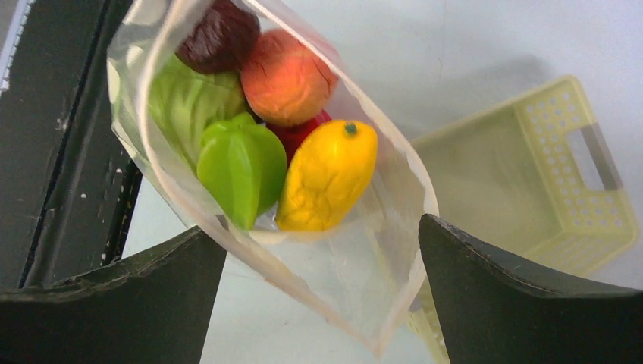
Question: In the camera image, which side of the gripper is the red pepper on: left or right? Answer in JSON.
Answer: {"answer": "left"}

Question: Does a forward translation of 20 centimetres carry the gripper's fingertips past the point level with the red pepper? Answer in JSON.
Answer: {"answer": true}

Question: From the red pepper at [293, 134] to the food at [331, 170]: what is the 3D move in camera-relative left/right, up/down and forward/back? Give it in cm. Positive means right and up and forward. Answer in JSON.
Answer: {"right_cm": 2.5, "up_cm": -2.6, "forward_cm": -4.1}

